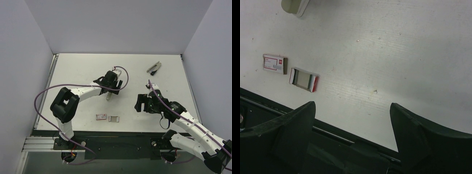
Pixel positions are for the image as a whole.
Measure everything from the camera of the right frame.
What's the fingertip-to-target distance if the target is the box @ 273,63, in cm? 28.0 cm
How much reach is still needed along the approach axis to get level with the shell bar @ 295,5, in cm? 22.2 cm
Measure the sideways offset of the shell bar @ 295,5 from the jaws. Measure in cm. 11.7 cm to the left
